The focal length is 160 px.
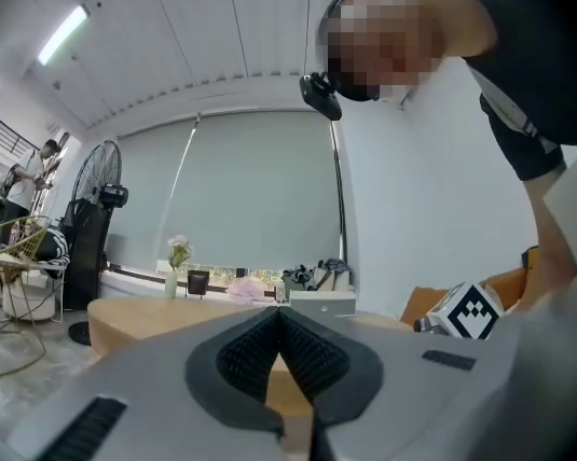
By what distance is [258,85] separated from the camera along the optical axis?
156.7cm

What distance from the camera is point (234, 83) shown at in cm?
156.3

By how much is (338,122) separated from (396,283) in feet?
5.449

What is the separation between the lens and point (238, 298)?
1.067 meters

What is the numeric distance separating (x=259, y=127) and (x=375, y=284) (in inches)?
77.61

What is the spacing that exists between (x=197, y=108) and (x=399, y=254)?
9.150 ft

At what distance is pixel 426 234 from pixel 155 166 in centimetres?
295.5

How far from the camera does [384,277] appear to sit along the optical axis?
111.4cm

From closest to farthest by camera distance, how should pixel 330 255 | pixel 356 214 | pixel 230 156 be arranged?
pixel 356 214
pixel 330 255
pixel 230 156

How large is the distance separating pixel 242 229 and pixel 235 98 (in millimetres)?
1667

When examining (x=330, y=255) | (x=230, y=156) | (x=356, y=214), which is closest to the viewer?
(x=356, y=214)

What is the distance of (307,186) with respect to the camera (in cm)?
152.8

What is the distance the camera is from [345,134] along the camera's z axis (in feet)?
4.709

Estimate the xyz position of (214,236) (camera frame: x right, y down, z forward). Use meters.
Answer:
(-0.669, 0.055, 1.375)

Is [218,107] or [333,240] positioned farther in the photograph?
[218,107]

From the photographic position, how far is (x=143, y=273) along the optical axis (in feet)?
4.290

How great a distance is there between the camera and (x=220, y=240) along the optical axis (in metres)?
1.368

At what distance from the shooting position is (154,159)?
1565 mm

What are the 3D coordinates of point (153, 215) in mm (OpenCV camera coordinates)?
(-1418, -151, 1394)

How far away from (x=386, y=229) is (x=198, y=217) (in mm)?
1649

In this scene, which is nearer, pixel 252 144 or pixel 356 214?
pixel 356 214

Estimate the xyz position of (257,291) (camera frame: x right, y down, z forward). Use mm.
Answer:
(-237, 473, 1197)

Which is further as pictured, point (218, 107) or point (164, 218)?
point (218, 107)
